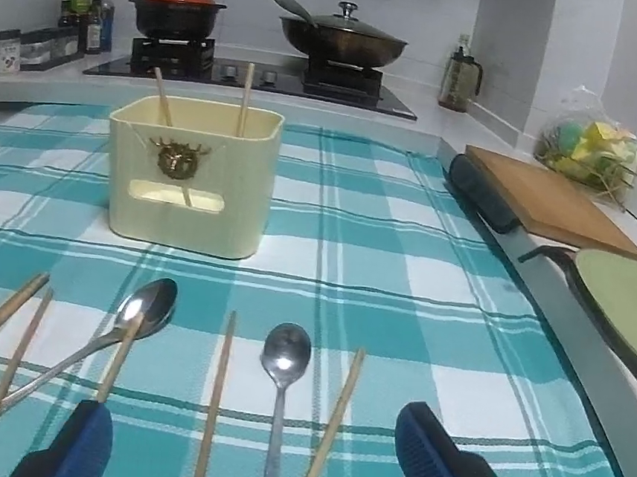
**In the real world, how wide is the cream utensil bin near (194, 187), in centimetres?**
approx. 15.8cm

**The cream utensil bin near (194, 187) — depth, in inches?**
approx. 16.2in

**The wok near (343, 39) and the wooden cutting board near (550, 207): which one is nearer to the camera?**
the wooden cutting board

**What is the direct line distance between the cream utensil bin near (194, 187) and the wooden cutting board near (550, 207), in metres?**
approx. 0.455m

